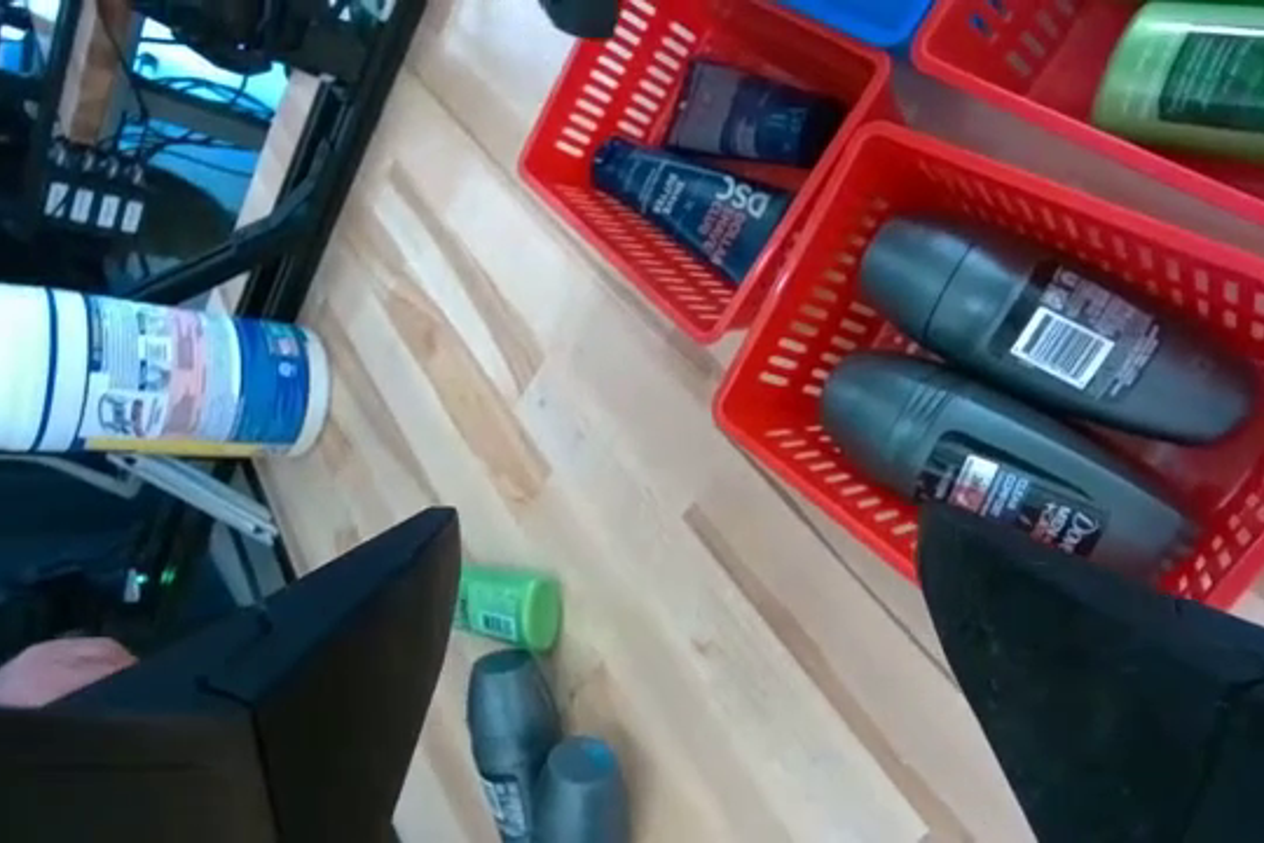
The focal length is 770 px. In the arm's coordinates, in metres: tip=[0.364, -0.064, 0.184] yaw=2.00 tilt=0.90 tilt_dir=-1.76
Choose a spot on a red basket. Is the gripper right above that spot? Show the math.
Red basket: pixel (1232, 499)
Spot straight below the gripper: (1058, 527)
Gap right in the image ≈ 0.037 m
Gap up in the image ≈ 0.008 m
Image right, in the arm's axes = (cos(yaw), sin(yaw)) = (cos(2.00), sin(2.00)) = (-0.416, 0.909)
Image up, in the arm's axes = (-sin(yaw), cos(yaw)) = (-0.909, -0.416)
Move = gap right · image right + gap up · image up = 0.037 · (-0.416, 0.909) + 0.008 · (-0.909, -0.416) = (-0.023, 0.030) m
Target = tip + move = (0.364, -0.064) + (-0.023, 0.030) = (0.341, -0.034) m
Distance to move = √((-0.023)² + 0.030²) = 0.038 m
Lined up (within 0.02 m)? 0.038 ≥ 0.02, so no
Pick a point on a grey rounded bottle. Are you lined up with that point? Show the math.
Grey rounded bottle: pixel (1014, 312)
Spot straight below the gripper: (1058, 527)
Gap right in the image ≈ -0.005 m
Gap up in the image ≈ 0.063 m
Image right, in the arm's axes = (cos(yaw), sin(yaw)) = (cos(2.00), sin(2.00)) = (-0.416, 0.909)
Image up, in the arm's axes = (-sin(yaw), cos(yaw)) = (-0.909, -0.416)
Move = gap right · image right + gap up · image up = -0.005 · (-0.416, 0.909) + 0.063 · (-0.909, -0.416) = (-0.055, -0.031) m
Target = tip + move = (0.364, -0.064) + (-0.055, -0.031) = (0.309, -0.095) m
Distance to move = √((-0.055)² + (-0.031)²) = 0.063 m
Lined up (within 0.02 m)? 0.063 ≥ 0.02, so no
